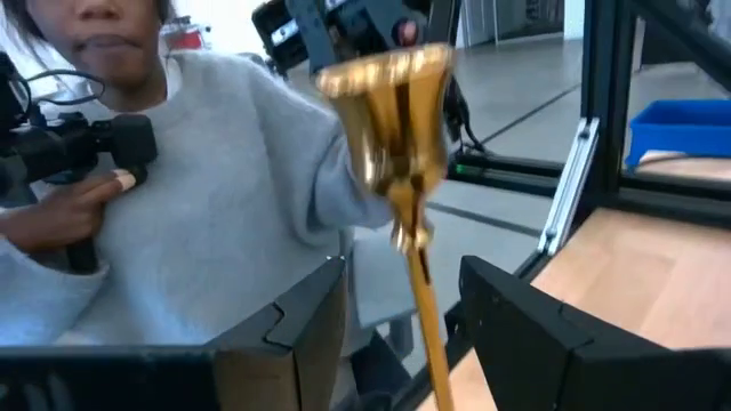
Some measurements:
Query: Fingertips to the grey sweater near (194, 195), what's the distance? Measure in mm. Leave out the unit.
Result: 338
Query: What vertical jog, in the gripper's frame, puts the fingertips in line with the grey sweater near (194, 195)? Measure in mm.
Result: down by 67
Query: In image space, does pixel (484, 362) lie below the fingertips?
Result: yes
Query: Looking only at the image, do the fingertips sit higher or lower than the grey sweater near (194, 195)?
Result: lower
